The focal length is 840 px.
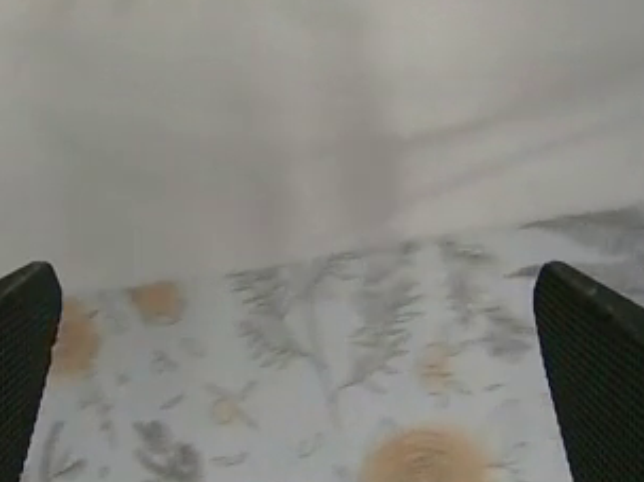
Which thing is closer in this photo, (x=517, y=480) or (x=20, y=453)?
(x=20, y=453)

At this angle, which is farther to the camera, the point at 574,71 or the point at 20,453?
the point at 574,71

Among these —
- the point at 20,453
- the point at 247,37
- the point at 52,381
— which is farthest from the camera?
the point at 52,381

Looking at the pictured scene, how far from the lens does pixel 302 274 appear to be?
0.295m

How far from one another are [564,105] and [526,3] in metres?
0.037

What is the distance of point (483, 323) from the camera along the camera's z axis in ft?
0.989

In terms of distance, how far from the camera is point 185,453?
306mm

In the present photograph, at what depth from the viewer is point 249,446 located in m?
0.306

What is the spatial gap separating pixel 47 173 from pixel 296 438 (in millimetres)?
129

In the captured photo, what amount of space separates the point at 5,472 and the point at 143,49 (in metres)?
0.183

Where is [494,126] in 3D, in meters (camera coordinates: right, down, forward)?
(0.059, -0.040, 0.287)

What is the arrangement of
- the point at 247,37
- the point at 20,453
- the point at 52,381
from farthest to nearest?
the point at 52,381, the point at 247,37, the point at 20,453

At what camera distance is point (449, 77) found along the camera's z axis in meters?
0.284

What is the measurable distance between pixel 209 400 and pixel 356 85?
123 millimetres

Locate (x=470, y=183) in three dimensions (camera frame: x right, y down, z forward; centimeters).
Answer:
(5.2, -2.0, 29.1)

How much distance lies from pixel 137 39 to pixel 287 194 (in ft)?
0.242

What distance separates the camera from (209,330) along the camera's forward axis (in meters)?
0.298

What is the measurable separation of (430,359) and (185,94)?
12.7cm

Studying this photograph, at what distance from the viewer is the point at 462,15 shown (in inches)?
11.01

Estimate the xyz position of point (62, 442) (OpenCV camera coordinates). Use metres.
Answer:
(-0.093, 0.072, 0.303)

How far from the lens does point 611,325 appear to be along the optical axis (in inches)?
4.55

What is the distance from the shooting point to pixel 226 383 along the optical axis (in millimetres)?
302
